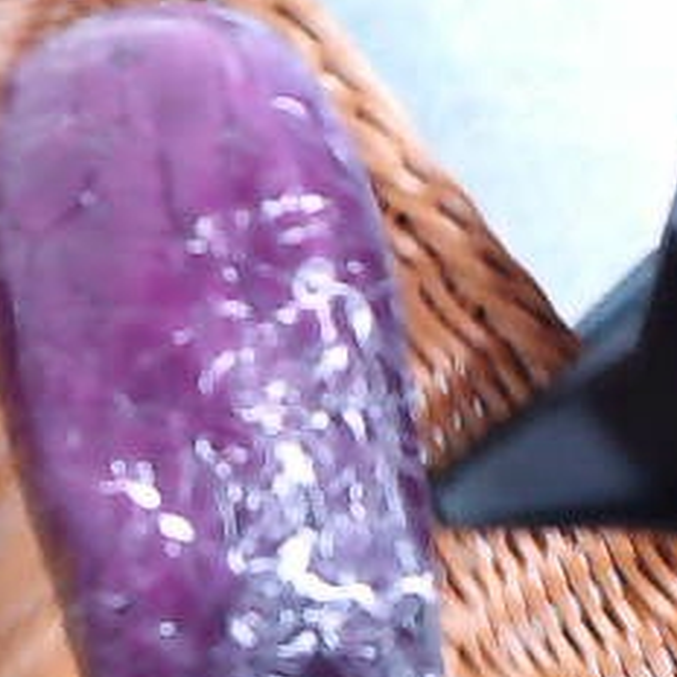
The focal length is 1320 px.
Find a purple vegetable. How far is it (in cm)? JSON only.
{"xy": [185, 269], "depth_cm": 10.1}
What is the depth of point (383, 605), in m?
0.108
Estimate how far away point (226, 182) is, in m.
0.102
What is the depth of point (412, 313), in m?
0.276
